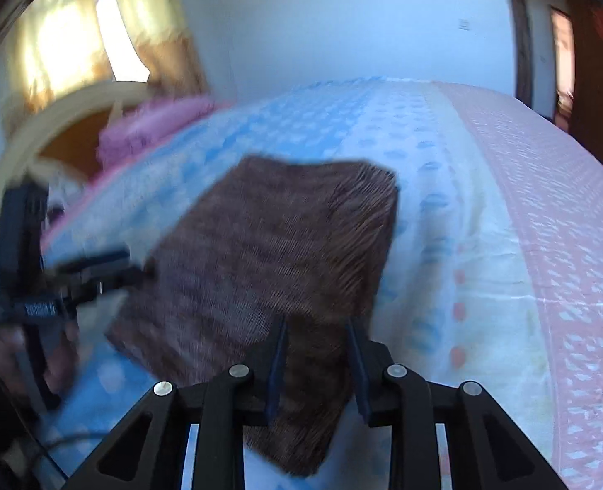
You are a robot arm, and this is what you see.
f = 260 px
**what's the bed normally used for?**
it's normally used for sleeping or resting on.

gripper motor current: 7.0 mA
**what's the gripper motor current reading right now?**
the gripper motor current is 7.0 mA.

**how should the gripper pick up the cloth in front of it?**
pinch a fold or an edge of the fabric and lift it slowly so it doesn't drag the sheet along.

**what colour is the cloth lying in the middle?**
it's a dark brown colour.

**how about the spot at pixel [208, 53], is it farther than 300 cm from the camera
Write 1 for yes and 0 for no.**
0

